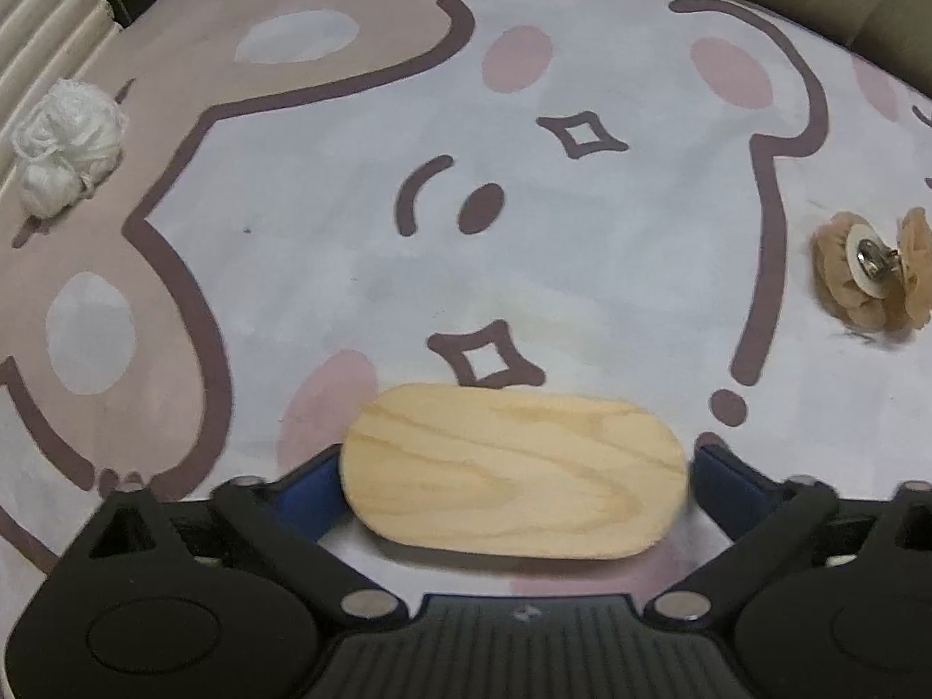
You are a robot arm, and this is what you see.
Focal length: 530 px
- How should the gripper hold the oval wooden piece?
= by its two rounded ends
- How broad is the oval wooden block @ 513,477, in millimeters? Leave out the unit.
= 42
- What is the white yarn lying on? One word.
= sheet
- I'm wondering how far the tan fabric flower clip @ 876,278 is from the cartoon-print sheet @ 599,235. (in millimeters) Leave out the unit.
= 111
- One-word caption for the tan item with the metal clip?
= flower
